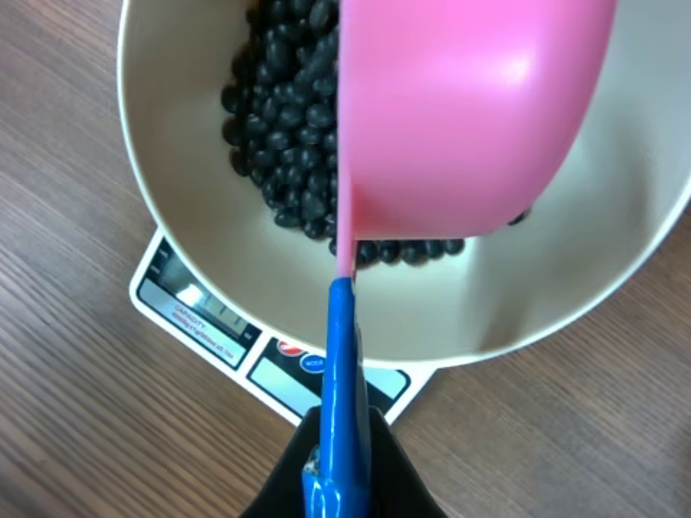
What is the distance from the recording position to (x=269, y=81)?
0.575 ft

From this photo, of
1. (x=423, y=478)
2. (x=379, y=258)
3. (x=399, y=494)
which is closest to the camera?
(x=399, y=494)

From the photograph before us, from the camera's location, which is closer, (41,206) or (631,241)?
(631,241)

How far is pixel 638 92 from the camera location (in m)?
0.145

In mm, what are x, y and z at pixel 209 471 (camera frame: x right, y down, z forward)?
(-80, 124, 272)

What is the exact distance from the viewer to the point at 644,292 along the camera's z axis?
22.2 centimetres

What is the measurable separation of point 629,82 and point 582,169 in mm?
32

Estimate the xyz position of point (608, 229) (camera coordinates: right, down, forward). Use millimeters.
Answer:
(81, -9, 142)

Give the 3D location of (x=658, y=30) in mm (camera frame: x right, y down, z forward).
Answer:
(90, -66, 132)

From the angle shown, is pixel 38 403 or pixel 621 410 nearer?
pixel 621 410

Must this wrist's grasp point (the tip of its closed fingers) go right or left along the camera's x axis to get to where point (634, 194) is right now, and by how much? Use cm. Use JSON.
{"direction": "right", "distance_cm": 8.6}

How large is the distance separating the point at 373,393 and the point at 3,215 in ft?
0.772

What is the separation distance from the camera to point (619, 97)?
0.154 m

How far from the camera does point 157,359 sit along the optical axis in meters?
0.267

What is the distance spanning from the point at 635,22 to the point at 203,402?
0.857ft

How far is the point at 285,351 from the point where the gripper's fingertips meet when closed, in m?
0.143

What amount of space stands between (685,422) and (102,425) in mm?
319

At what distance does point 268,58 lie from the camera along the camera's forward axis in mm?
173

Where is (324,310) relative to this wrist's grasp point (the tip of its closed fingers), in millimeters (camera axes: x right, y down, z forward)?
(-7, -17, 69)

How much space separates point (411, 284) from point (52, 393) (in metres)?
0.237

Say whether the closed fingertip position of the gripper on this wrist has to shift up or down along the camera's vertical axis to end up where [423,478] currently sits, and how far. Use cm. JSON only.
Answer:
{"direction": "down", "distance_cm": 8.4}

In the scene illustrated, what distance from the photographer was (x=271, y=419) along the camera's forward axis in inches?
10.28

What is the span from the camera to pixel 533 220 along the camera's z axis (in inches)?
7.09

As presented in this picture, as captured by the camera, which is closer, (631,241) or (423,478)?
(631,241)

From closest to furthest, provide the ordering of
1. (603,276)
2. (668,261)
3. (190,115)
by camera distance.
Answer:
(603,276), (190,115), (668,261)

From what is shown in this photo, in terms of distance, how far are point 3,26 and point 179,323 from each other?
0.190 metres

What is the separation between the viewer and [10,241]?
0.890 ft
